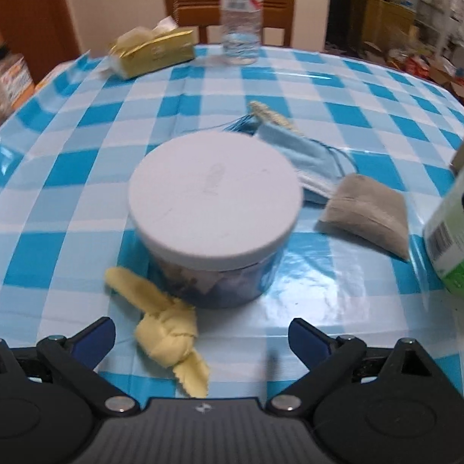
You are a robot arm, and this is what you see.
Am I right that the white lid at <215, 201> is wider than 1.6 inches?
Yes.
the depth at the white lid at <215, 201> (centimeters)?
About 14.5 centimeters.
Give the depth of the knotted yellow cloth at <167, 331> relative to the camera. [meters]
I'd estimate 0.157 meters.
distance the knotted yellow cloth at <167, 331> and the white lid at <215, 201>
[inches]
It comes to 3.1 inches.
